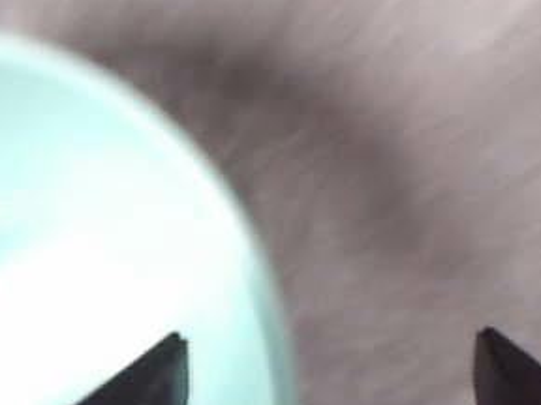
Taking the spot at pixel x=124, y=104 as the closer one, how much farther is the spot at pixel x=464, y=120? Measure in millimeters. I'd say 32 millimeters.
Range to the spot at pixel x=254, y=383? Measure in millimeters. Depth: 157 millimeters.
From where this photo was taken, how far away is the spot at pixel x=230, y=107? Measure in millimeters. Roughly 182 millimeters.
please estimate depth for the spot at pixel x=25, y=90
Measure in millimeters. It's roughly 148 millimeters from the lens.
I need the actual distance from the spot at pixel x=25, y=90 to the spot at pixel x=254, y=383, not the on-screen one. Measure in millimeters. Straight line: 66 millimeters.
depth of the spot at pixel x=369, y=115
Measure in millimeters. Estimated at 176 millimeters.
